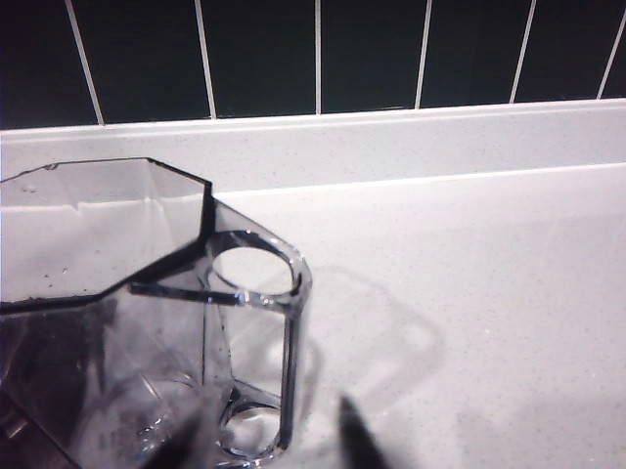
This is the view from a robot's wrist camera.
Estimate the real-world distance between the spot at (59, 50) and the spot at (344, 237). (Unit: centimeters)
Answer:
approx. 21.9cm
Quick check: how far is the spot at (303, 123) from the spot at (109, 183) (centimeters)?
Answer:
approx. 19.3cm
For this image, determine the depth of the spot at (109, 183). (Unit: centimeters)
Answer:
approx. 15.6cm
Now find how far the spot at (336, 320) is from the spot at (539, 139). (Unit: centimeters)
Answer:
approx. 24.5cm
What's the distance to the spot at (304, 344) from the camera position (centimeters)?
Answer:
approx. 21.8cm
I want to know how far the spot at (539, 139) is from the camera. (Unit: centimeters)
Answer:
approx. 36.1cm
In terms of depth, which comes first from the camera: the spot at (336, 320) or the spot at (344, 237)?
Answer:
the spot at (336, 320)
